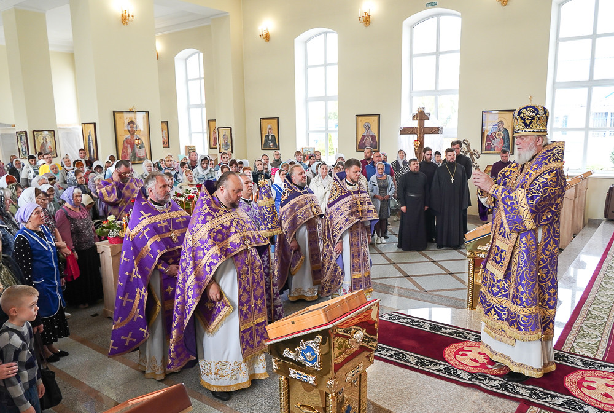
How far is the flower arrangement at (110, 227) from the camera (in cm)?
524.2
